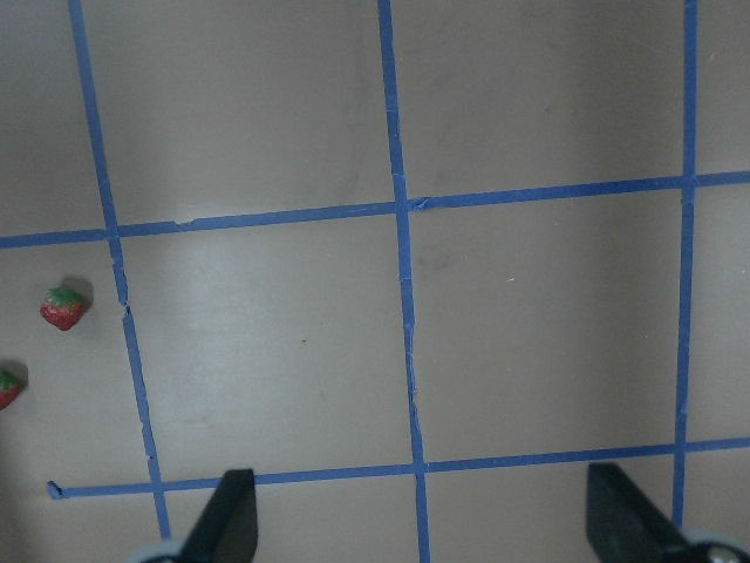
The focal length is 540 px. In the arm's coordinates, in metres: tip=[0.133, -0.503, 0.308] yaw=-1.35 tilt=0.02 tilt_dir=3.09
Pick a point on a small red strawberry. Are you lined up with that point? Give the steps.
Small red strawberry: pixel (63, 307)
Going straight down, the gripper lands at: (396, 305)
Error right in the image ≈ -0.272 m
Error up in the image ≈ 0.008 m
Image right, in the arm's axes = (cos(yaw), sin(yaw)) = (cos(-1.35), sin(-1.35)) = (0.219, -0.976)
Image up, in the arm's axes = (-sin(yaw), cos(yaw)) = (0.976, 0.219)
Move = error right * image right + error up * image up = -0.272 * (0.219, -0.976) + 0.008 * (0.976, 0.219) = (-0.052, 0.267) m
Target = tip + move = (0.133, -0.503) + (-0.052, 0.267) = (0.081, -0.236) m
Distance to move = sqrt((-0.052)^2 + 0.267^2) = 0.272 m
Lined up (within 0.02 m)? 0.272 >= 0.02, so no
